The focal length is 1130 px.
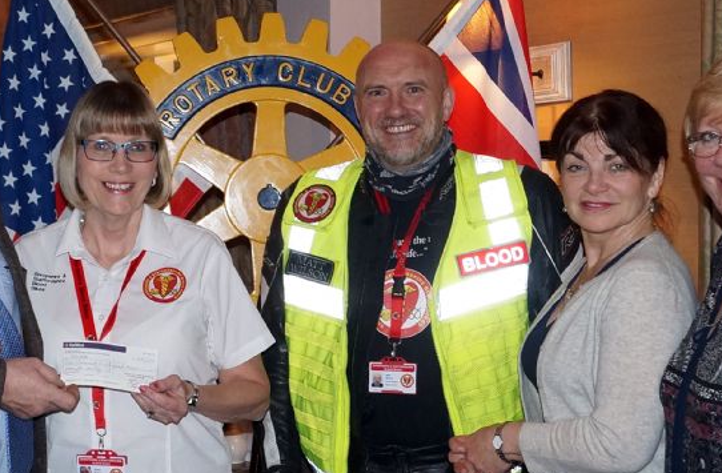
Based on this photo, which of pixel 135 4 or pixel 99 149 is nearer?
pixel 99 149

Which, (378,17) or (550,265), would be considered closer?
(550,265)

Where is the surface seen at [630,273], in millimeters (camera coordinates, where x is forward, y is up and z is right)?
(2084, -69, 499)

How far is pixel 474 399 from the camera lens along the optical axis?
254cm

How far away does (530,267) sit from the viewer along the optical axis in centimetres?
262

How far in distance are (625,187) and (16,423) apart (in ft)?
4.23

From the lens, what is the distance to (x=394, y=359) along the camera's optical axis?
8.41 feet

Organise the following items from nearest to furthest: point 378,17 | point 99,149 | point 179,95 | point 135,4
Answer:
point 99,149 → point 179,95 → point 378,17 → point 135,4

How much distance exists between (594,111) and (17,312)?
1231 mm

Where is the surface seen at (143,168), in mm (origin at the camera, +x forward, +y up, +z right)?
(2471, 149, -478)

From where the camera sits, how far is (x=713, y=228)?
10.5 feet

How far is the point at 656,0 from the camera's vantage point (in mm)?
3584

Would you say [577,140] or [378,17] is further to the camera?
[378,17]

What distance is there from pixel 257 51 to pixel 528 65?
0.93 metres

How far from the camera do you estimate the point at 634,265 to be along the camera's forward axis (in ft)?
6.88

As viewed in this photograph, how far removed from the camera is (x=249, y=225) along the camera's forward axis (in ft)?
11.8

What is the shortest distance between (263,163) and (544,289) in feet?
4.18

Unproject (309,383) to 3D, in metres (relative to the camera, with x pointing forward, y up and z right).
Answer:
(2.71, -0.35, -0.12)

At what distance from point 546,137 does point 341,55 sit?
0.89 meters

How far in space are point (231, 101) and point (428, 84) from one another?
94 cm

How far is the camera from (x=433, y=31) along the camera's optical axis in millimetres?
3857

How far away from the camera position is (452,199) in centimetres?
269

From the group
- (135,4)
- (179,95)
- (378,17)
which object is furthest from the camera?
(135,4)
